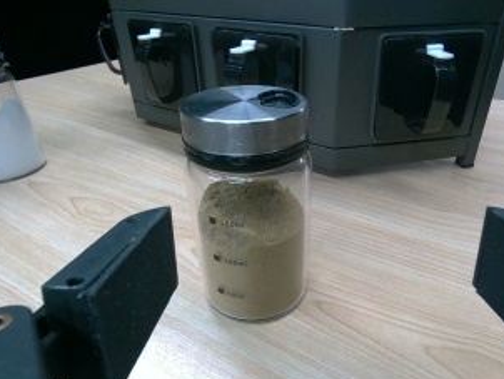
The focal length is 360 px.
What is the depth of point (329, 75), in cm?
28.0
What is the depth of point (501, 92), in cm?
144.9
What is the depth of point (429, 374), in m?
0.169
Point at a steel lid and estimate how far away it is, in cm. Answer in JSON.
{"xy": [241, 121], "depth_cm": 14.5}
